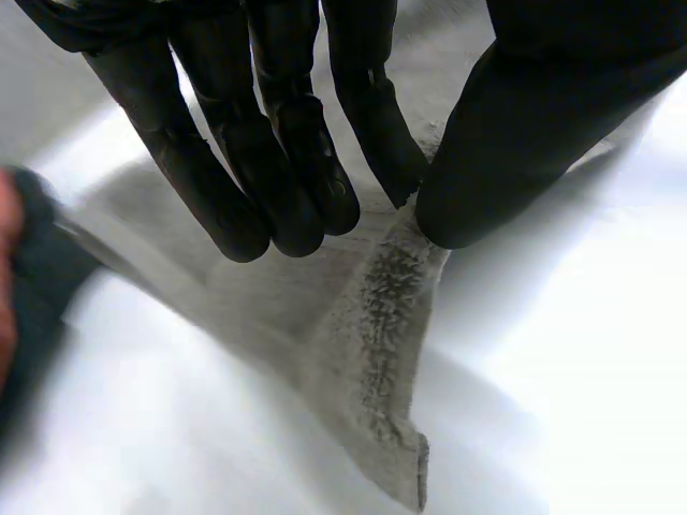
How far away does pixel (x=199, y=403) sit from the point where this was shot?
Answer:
about 23.8 centimeters
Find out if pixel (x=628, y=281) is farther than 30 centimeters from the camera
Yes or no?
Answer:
no
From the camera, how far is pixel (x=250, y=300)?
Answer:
about 26.8 centimeters
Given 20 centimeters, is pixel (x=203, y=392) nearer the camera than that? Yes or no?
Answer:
no
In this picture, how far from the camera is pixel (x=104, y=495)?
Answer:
about 22.5 centimeters
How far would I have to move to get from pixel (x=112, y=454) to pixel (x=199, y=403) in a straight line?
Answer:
about 5.8 centimeters
